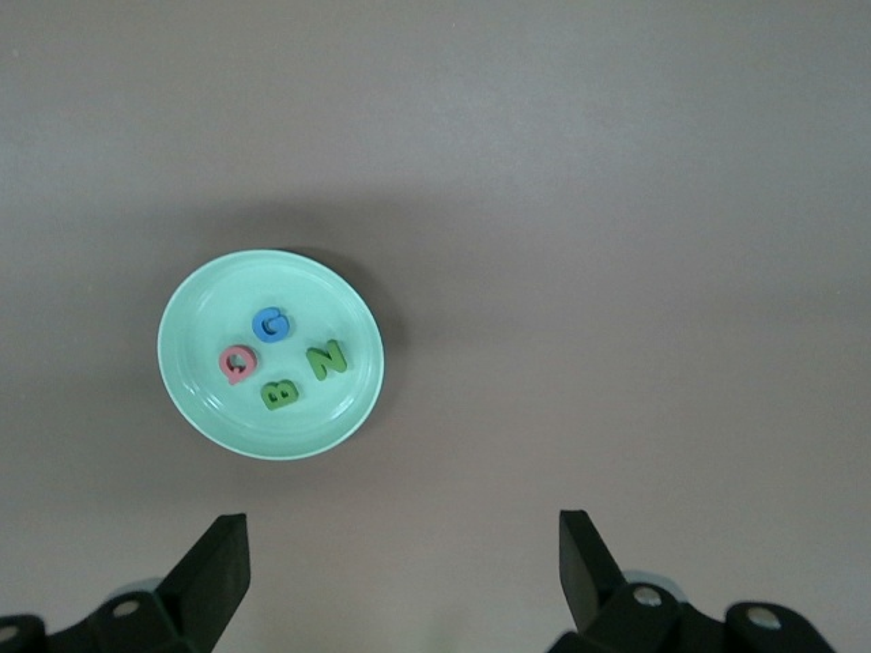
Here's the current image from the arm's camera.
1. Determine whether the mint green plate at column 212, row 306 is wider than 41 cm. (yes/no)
no
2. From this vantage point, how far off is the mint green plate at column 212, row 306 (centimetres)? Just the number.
47.1
